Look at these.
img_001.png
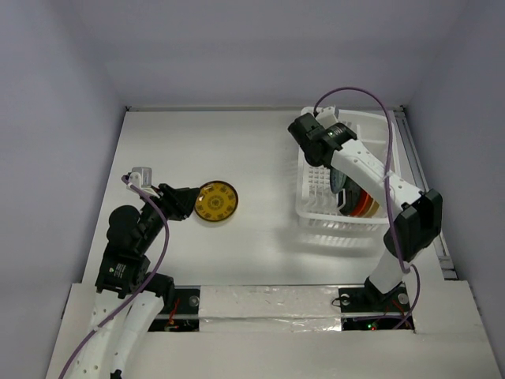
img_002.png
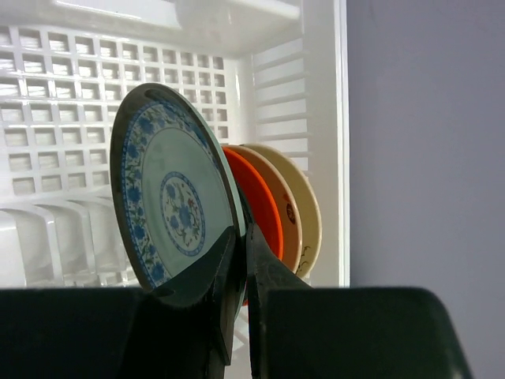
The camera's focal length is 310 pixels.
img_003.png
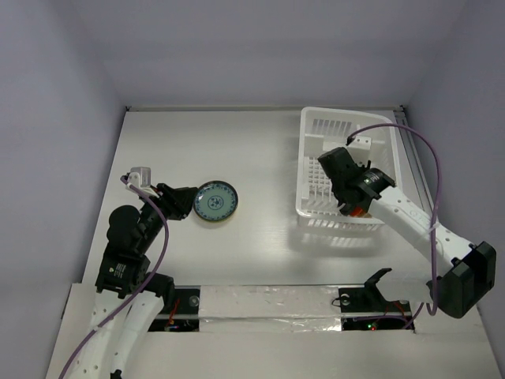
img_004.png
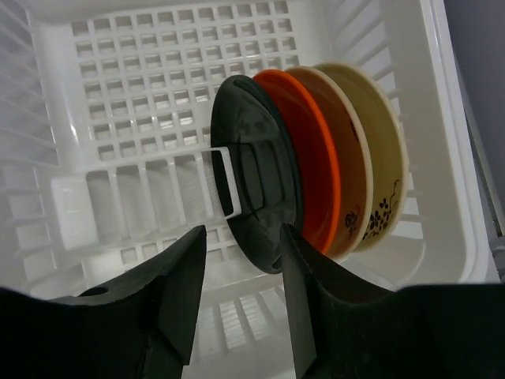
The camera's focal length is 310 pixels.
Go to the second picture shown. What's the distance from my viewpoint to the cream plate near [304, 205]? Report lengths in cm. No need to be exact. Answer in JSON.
{"estimate_cm": 26}
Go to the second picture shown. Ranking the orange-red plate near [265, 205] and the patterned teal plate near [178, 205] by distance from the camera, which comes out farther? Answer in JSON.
{"estimate": "orange-red plate"}
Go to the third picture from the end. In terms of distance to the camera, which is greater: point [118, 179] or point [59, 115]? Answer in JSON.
{"estimate": "point [59, 115]"}
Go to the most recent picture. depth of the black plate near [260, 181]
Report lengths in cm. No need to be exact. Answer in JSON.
{"estimate_cm": 23}
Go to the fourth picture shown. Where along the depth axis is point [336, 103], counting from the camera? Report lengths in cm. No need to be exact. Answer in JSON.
{"estimate_cm": 19}
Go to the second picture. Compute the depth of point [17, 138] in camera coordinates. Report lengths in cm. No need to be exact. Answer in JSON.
{"estimate_cm": 25}
